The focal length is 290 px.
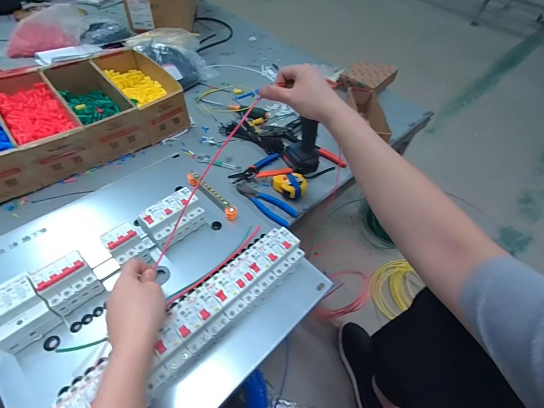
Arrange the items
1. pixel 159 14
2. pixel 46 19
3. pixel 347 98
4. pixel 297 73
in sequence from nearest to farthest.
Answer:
pixel 297 73, pixel 347 98, pixel 46 19, pixel 159 14

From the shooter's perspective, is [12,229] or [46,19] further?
[46,19]

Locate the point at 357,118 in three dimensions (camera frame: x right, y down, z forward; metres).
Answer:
(0.139, -0.139, 0.476)

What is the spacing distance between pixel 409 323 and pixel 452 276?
18.4 cm

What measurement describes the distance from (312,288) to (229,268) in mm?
167

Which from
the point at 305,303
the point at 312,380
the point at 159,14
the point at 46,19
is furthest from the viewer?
the point at 159,14

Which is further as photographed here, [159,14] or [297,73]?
[159,14]

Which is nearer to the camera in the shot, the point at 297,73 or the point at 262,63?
the point at 297,73

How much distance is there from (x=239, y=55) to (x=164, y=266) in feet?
3.31

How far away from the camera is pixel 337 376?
34.07 inches

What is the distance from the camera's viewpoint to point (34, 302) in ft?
1.44

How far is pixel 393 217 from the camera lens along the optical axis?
0.42 metres

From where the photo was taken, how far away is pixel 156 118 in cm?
75.7

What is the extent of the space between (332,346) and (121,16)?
1.74 m

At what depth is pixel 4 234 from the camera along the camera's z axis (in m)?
0.59

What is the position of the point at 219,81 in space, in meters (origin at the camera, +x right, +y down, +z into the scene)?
(-0.194, -0.450, 1.076)

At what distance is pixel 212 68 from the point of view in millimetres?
1119

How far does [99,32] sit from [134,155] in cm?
74.7

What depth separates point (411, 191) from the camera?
1.303 feet

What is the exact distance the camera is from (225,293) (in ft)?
1.52

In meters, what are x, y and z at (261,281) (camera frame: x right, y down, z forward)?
(-0.018, 0.135, 0.511)

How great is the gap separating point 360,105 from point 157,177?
2.404 ft

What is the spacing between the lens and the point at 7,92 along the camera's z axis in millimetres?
766
